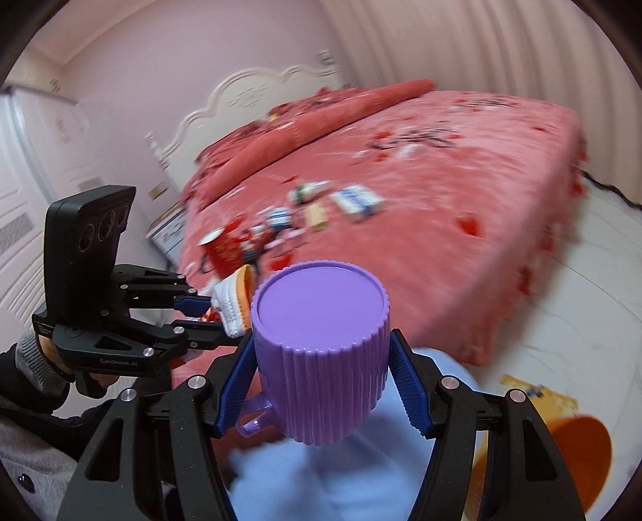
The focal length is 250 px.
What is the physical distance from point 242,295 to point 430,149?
0.588 m

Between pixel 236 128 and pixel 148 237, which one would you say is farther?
pixel 236 128

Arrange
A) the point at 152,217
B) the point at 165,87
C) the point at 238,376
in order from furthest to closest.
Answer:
the point at 152,217 → the point at 165,87 → the point at 238,376

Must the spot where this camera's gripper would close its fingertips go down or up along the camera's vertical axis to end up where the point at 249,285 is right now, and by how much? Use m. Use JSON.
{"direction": "up", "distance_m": 0.028}

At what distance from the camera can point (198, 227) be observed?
78.8cm

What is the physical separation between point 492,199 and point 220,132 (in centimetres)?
214.8

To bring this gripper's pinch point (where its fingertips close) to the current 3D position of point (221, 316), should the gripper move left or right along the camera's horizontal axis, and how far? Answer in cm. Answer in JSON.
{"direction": "left", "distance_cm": 6.8}

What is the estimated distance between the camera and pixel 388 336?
0.092m

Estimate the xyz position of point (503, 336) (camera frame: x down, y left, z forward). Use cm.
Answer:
(20.2, -57.9, 60.5)

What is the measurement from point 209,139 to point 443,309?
7.209 ft

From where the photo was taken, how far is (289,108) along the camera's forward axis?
178.6cm

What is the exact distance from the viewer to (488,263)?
0.957 feet

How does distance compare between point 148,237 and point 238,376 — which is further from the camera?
point 148,237

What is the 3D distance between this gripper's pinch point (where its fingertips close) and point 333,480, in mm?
120

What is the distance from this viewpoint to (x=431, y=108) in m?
0.858

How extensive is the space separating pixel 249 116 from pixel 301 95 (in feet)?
1.809

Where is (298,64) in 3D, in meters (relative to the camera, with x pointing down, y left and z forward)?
(-1.975, 0.200, 1.732)

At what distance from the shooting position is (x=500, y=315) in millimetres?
443

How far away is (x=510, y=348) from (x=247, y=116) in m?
2.380

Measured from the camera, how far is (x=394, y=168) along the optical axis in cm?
50.5

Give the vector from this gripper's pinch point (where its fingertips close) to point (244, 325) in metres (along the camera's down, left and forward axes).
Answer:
(-0.005, 0.046, 0.012)

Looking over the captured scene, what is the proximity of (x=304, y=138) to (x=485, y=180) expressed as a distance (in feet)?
2.940

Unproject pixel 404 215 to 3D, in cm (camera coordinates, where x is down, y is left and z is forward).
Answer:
(-9.0, -13.3, 36.6)

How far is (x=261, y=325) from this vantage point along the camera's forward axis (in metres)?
0.084

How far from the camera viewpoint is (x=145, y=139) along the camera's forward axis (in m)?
1.478

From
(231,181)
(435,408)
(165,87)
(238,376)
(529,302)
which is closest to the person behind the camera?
(435,408)

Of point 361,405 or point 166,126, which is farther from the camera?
point 166,126
